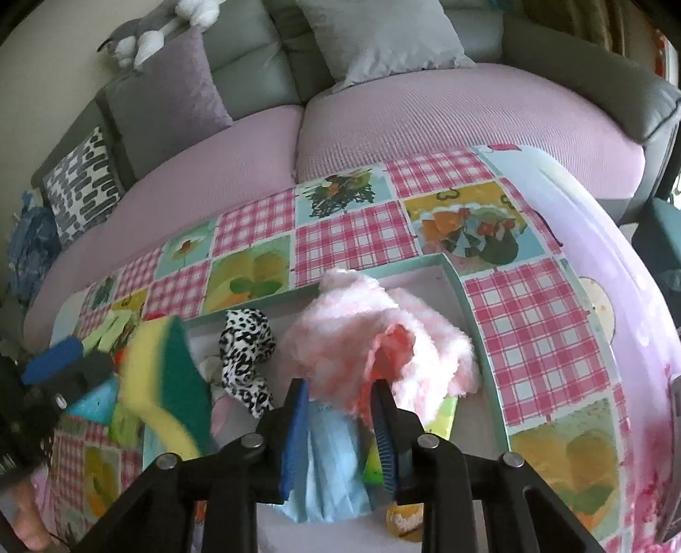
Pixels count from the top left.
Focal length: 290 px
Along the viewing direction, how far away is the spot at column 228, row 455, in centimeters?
It's about 6 cm away.
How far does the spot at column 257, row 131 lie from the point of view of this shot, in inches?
It's 25 in away.
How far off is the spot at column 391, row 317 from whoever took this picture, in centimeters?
I'd estimate 12 cm.
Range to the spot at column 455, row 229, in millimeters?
I'd estimate 257 mm.
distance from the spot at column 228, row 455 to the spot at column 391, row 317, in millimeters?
approx 80 mm
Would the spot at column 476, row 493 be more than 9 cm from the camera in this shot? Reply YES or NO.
NO.
